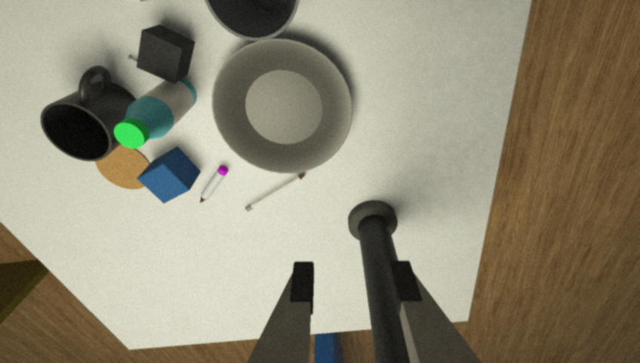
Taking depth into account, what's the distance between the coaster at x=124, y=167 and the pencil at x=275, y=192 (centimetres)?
25.1 centimetres
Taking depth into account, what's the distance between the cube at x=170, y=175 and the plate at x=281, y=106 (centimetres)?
19.4 centimetres
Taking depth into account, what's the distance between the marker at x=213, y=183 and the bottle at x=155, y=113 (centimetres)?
18.1 centimetres
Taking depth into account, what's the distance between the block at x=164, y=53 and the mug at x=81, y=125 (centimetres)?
18.5 centimetres
